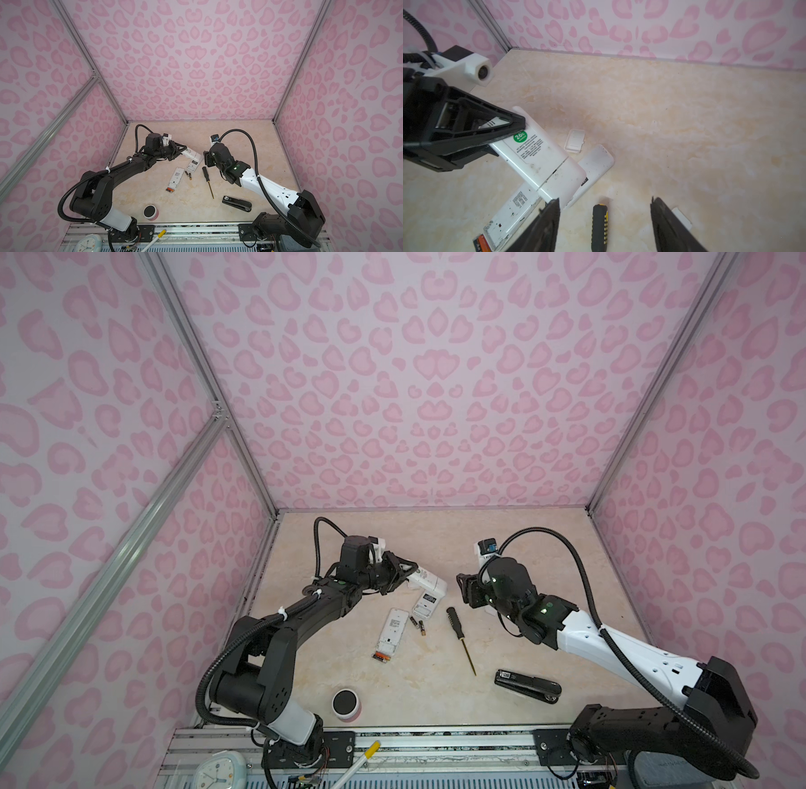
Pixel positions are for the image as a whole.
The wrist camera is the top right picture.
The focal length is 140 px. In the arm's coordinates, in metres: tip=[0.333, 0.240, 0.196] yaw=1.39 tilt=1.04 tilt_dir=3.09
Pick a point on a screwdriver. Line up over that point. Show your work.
Screwdriver: at (599, 224)
Going straight down, the gripper lands at: (624, 215)
Offset right in the picture ~ -0.038 m
Offset up in the picture ~ -0.012 m
Picture right, in the arm's axes = (cos(yaw), sin(yaw)) = (cos(1.39), sin(1.39)) = (0.180, 0.984)
Picture up, in the arm's axes = (-sin(yaw), cos(yaw)) = (-0.984, 0.180)
Move = offset right * picture right + offset up * picture up = -0.038 * (0.180, 0.984) + (-0.012) * (-0.984, 0.180) = (0.005, -0.040) m
Goal = tip + move = (0.333, 0.240) + (0.005, -0.040) = (0.338, 0.200) m
Length of the move = sqrt(0.005**2 + (-0.040)**2) = 0.040 m
Already lined up (within 0.02 m)? 0.040 >= 0.02, so no
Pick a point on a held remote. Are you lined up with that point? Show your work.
Held remote: at (543, 161)
Going straight down, the gripper lands at: (624, 215)
Offset right in the picture ~ -0.081 m
Offset up in the picture ~ 0.049 m
Picture right, in the arm's axes = (cos(yaw), sin(yaw)) = (cos(1.39), sin(1.39)) = (0.180, 0.984)
Picture up, in the arm's axes = (-sin(yaw), cos(yaw)) = (-0.984, 0.180)
Move = offset right * picture right + offset up * picture up = -0.081 * (0.180, 0.984) + 0.049 * (-0.984, 0.180) = (-0.063, -0.071) m
Goal = tip + move = (0.333, 0.240) + (-0.063, -0.071) = (0.270, 0.169) m
Length of the move = sqrt((-0.063)**2 + (-0.071)**2) = 0.095 m
Lined up (within 0.02 m)? 0.095 >= 0.02, so no
